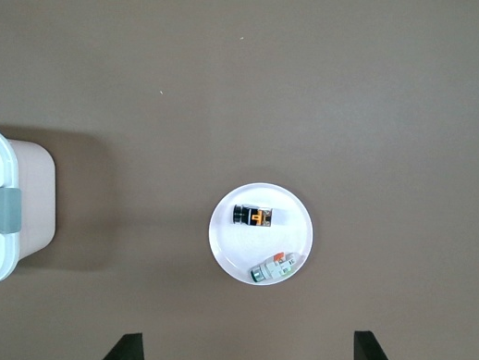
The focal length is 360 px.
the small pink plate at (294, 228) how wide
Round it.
19 cm.
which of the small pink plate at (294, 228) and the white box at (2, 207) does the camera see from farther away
The small pink plate.
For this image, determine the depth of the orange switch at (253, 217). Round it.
61 cm.
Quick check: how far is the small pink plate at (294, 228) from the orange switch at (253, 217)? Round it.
8 cm.
